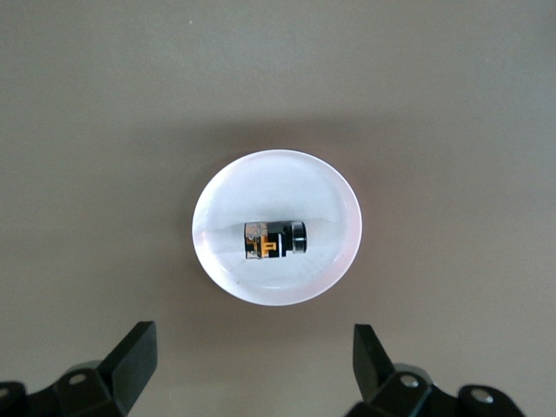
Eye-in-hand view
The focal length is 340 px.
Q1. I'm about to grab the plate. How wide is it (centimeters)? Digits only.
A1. 18.5

